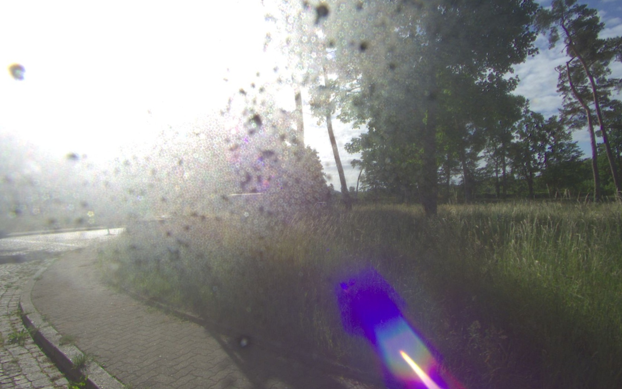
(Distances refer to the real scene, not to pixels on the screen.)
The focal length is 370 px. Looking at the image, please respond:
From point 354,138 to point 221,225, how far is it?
462 inches

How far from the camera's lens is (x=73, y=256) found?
10.7 metres

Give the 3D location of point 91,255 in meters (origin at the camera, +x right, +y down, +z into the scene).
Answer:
(-6.73, 1.79, 10.89)

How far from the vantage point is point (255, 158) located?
14.2 metres

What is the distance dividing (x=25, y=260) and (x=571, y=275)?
530 inches

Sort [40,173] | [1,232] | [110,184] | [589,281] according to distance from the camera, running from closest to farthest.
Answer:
1. [589,281]
2. [1,232]
3. [110,184]
4. [40,173]

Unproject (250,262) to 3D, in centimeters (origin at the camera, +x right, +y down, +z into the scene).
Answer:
(-97, 103, 573)

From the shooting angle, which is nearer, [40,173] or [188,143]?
[188,143]

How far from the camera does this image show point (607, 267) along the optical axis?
318 centimetres

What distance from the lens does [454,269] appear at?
3567 mm

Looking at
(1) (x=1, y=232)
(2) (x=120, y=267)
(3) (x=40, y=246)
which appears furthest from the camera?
(1) (x=1, y=232)

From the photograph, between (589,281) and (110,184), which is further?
(110,184)

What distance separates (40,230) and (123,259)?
1953 cm

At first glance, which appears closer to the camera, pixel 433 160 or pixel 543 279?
pixel 543 279

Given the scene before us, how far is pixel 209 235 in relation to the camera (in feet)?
24.9

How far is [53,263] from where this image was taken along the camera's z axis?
9.36 meters

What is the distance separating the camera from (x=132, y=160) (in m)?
44.0

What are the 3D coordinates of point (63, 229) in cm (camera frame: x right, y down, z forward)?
(-1600, 214, 2301)

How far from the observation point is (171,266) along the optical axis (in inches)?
233

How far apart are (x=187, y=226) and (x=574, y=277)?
6171 mm

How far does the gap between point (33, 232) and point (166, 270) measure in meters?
20.8

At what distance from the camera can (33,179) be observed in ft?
172

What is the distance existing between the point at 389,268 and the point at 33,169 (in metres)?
63.7
